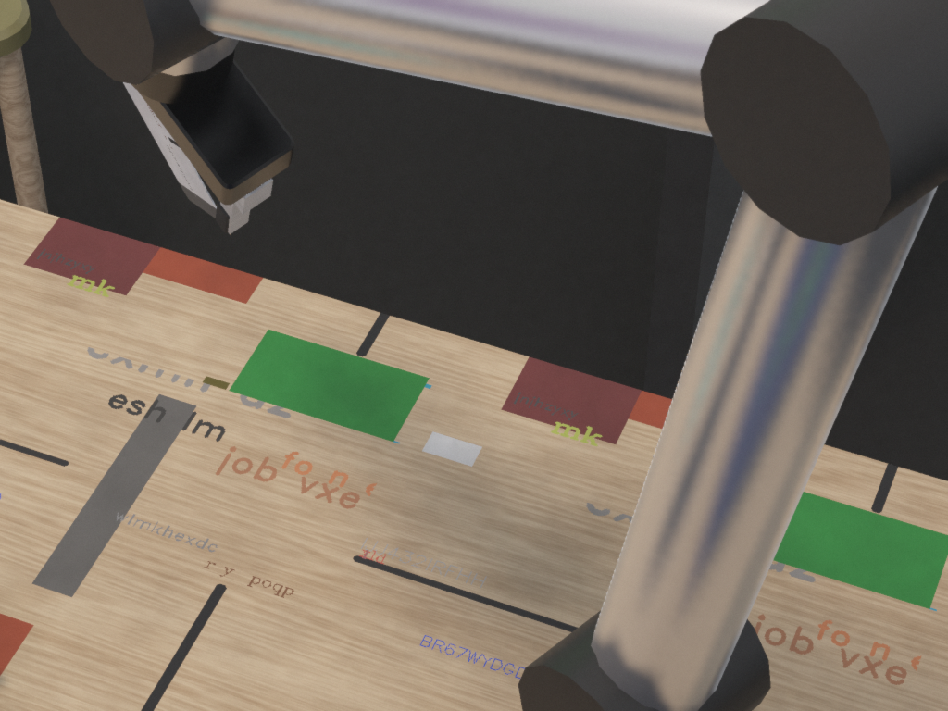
**Question:** Need to know if the surface at <57, 29> is further from the camera than the card @ <174, 156>. Answer yes or no.
**Answer:** yes

**Question:** What's the distance to the surface at <710, 670> from the camera position?
**Answer:** That's 111.7cm.

**Question:** Does the surface at <792, 464> fall at a range of less than 210cm from the camera? Answer yes or no.
**Answer:** yes

**Question:** Determine whether the surface at <545, 640> is positioned farther from the camera than the surface at <782, 35>. Answer yes or no.
**Answer:** yes

**Question:** How far does the surface at <556, 695> lie from the point of view of this shot?
**Answer:** 116.0cm, roughly.

**Question:** Is the surface at <582, 638> less than 180cm out from the lens? Answer yes or no.
**Answer:** yes

**Question:** how far apart the card @ <174, 156> and the surface at <556, 695>
**Answer:** Roughly 37.5cm.

